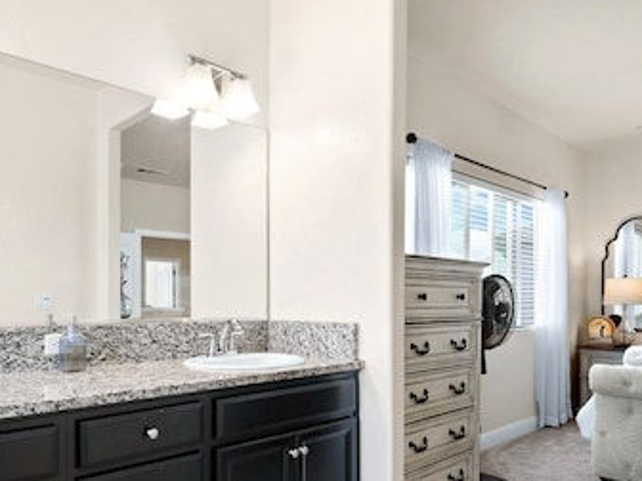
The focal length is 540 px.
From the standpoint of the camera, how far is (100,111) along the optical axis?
208cm

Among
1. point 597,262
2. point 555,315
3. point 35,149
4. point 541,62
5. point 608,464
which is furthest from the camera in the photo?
point 597,262

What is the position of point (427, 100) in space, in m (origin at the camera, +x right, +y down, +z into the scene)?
(0.66, -0.90, 3.82)

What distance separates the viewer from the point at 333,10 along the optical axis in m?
2.51

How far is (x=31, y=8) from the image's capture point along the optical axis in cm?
188

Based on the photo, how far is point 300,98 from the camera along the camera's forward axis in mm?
2589

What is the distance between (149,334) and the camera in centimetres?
213

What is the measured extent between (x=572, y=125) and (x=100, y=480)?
17.0 feet

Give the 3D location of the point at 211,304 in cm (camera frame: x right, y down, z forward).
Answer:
(-51, 30, 242)

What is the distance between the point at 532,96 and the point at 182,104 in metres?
3.16

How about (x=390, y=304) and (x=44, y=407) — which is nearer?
(x=44, y=407)

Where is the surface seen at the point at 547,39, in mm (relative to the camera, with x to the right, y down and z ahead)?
(1323, -1184, 3670)

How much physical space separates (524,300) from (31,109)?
4.34m

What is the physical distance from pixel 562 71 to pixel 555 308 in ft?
6.93

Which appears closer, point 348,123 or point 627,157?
point 348,123

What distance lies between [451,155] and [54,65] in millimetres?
2669

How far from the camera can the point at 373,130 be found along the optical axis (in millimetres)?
2303

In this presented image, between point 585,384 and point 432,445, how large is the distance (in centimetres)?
360

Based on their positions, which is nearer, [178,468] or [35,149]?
[178,468]

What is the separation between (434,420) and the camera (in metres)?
2.72

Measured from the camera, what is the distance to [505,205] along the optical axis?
4835mm

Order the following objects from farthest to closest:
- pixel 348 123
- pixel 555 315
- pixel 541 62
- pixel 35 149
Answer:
1. pixel 555 315
2. pixel 541 62
3. pixel 348 123
4. pixel 35 149

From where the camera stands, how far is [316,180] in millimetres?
2479
